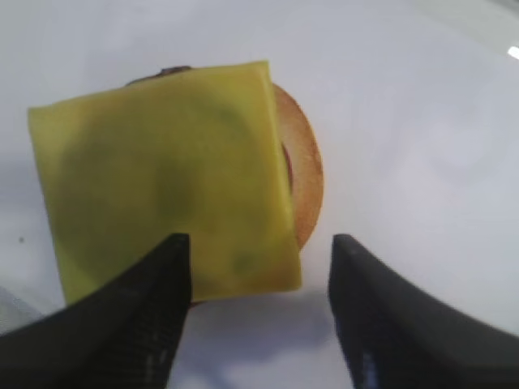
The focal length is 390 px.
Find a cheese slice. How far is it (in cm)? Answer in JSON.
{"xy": [147, 161], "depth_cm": 14.1}
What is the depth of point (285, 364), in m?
0.180
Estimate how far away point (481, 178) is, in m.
0.169
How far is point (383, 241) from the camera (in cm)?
17.4
